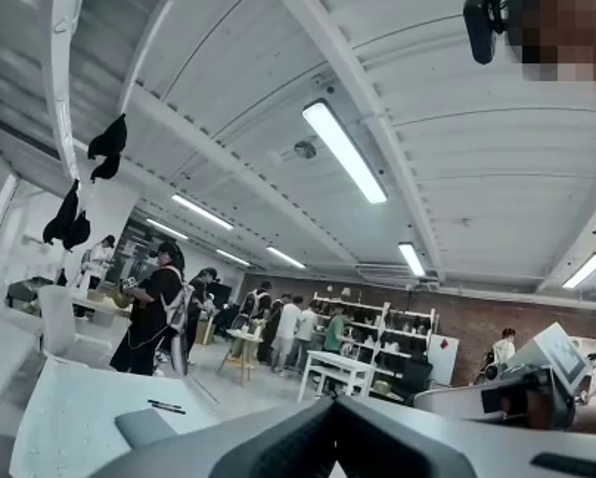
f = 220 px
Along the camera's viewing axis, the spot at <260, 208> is 4.149 metres out.
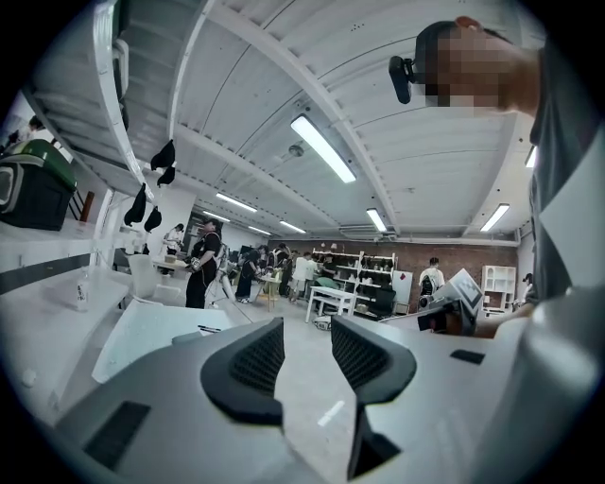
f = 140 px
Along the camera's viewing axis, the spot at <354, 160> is 1.989 metres out.
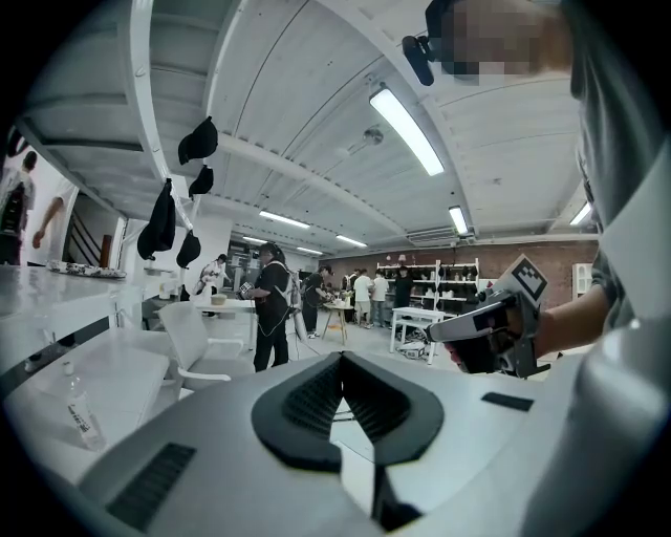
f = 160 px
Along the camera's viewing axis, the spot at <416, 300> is 4.079 metres out.
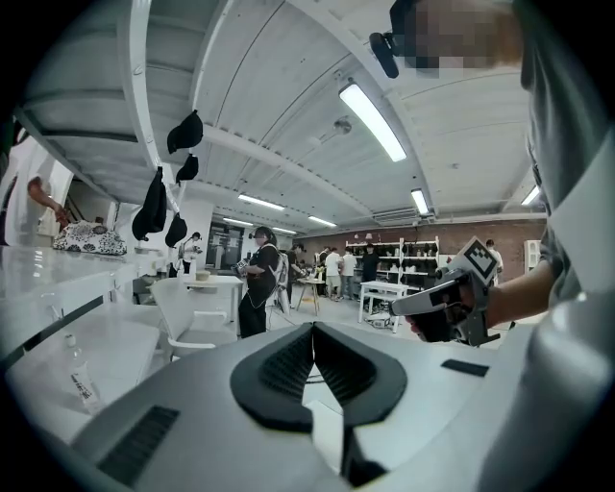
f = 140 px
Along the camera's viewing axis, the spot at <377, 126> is 1.150 metres out.
